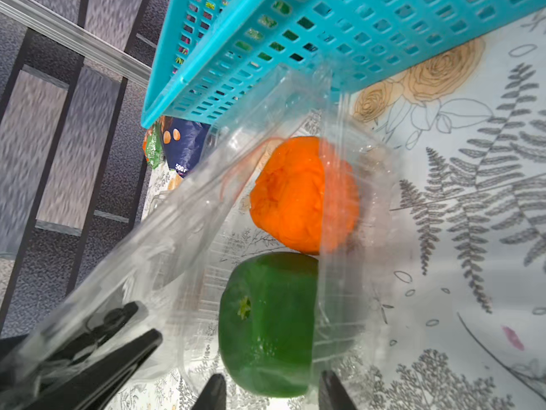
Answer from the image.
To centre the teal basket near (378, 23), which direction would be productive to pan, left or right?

right

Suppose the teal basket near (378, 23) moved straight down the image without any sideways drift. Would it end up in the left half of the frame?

no

